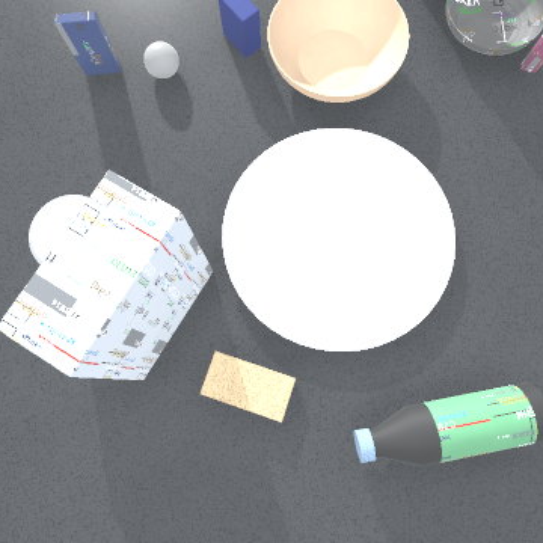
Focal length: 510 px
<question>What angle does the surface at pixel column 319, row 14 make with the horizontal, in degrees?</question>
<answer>41 degrees</answer>
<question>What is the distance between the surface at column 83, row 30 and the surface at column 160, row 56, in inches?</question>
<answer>3 inches</answer>
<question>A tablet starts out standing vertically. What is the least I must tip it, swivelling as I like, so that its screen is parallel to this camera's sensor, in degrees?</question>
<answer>77 degrees</answer>
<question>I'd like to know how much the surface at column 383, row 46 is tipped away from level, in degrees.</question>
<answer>42 degrees</answer>
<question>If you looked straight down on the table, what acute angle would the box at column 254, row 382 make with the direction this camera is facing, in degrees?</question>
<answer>69 degrees</answer>
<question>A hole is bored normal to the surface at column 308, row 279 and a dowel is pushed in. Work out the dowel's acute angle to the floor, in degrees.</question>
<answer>90 degrees</answer>
